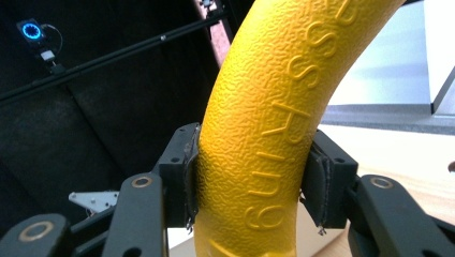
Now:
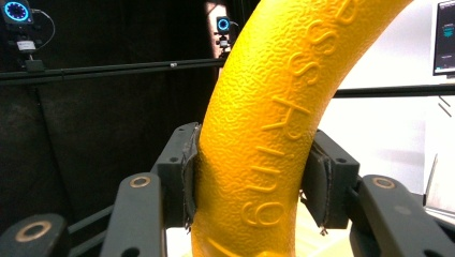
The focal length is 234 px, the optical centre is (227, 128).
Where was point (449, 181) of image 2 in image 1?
out of view
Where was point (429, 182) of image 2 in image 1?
[443, 89]
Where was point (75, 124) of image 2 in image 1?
[102, 106]
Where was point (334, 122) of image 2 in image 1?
hidden
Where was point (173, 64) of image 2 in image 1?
[163, 37]
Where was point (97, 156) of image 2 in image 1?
[125, 127]
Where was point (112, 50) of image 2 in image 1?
[110, 39]
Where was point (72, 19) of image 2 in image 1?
[72, 23]
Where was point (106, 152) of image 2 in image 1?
[132, 122]
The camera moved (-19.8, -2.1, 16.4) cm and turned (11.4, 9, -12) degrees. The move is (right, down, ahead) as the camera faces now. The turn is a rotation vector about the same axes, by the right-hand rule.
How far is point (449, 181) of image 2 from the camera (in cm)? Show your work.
Match in image 1: out of view, so can't triangulate
Depth ~ 156.1 cm
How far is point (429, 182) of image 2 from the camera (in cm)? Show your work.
Match in image 1: (443, 89)
Lens distortion: small
Without the rotation = (443, 89) rotated by (-11.4, -9, 12) degrees = (382, 174)
Shift in x = 382 - 429 = -47 px
Pixels from centre = 382 - 227 = 155 px
Depth = (focal length * move right - pixels from centre * move ahead) / shift = (234 * (-19.8) - 155 * 16.4) / (-47) = (-4633.2 - 2542) / (-47) = -7175.2 / (-47) = 152.7 cm
